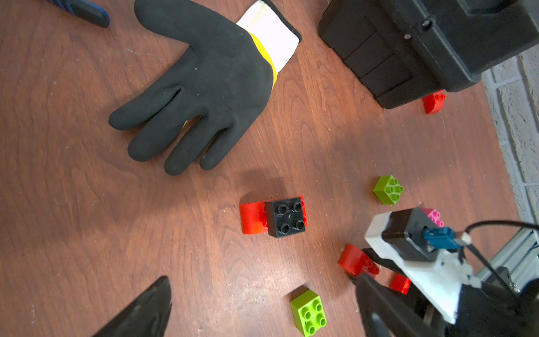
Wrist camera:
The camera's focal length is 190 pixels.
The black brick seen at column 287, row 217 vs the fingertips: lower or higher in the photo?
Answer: higher
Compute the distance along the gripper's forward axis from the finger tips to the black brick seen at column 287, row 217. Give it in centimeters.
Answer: 8.0 cm
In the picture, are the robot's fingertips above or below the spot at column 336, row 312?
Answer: above
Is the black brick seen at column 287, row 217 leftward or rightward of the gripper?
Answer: right
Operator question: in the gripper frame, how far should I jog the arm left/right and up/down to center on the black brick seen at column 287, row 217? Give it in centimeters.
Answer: 2.0 cm right, 2.7 cm down
